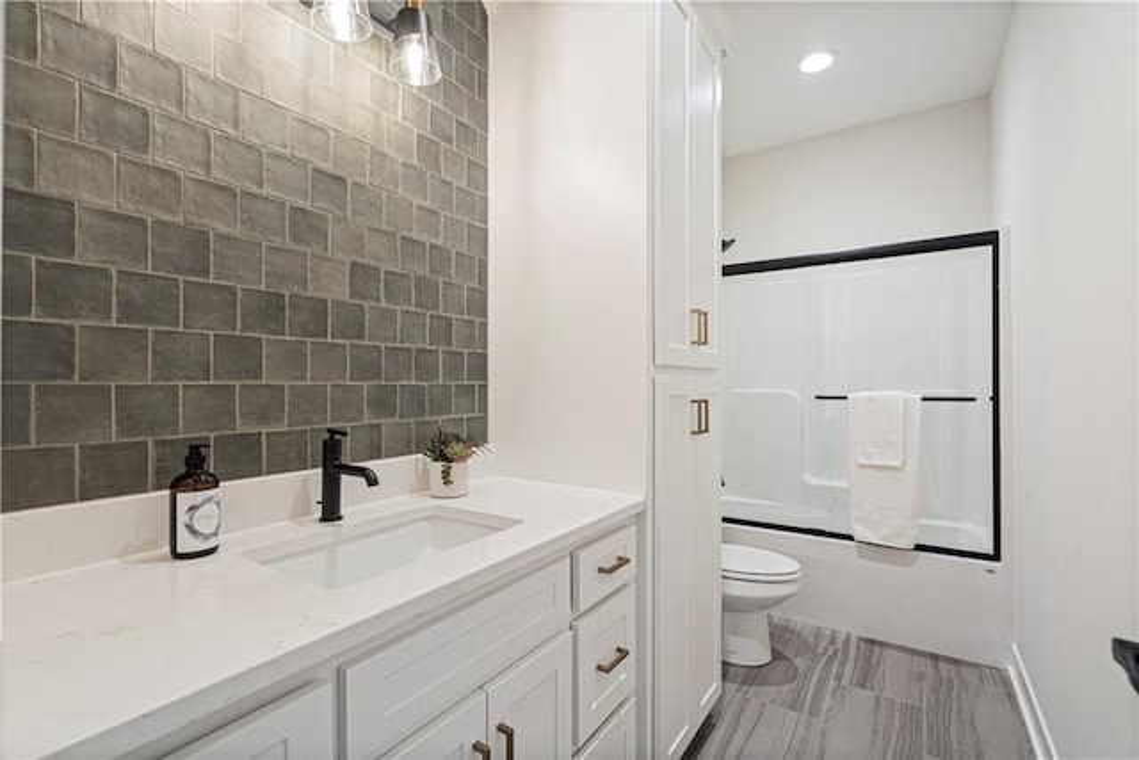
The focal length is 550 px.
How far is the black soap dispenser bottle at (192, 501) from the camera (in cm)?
95.8
